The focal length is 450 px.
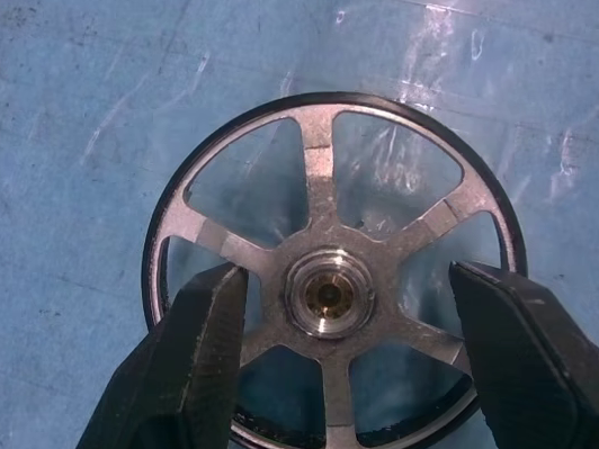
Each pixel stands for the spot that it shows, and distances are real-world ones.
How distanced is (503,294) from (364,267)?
1.12 inches

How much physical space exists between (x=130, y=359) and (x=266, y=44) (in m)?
0.104

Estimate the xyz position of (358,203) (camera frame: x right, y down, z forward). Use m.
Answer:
(0.017, -0.006, 0.125)

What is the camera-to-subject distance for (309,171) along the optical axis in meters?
0.100

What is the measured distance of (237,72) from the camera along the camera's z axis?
5.39 inches

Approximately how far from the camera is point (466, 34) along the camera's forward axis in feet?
0.439

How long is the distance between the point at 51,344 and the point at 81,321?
11mm

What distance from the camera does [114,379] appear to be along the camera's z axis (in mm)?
68

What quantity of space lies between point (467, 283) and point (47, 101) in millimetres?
134

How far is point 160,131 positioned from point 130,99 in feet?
0.049

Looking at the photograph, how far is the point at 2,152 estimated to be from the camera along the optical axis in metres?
0.139

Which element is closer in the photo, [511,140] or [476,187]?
[476,187]

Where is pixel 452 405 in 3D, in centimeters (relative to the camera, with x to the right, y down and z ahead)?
(3.7, 4.4, 10.5)

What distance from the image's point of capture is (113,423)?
0.061 m

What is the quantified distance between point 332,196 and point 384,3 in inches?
2.94

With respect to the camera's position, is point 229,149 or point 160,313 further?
point 229,149

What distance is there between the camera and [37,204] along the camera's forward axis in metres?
0.134

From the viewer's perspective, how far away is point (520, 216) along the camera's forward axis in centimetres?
12.1

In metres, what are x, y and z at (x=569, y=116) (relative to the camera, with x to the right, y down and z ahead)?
(0.077, -0.031, 0.126)

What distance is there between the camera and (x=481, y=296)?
8.8cm

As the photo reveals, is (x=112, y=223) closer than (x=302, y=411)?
No
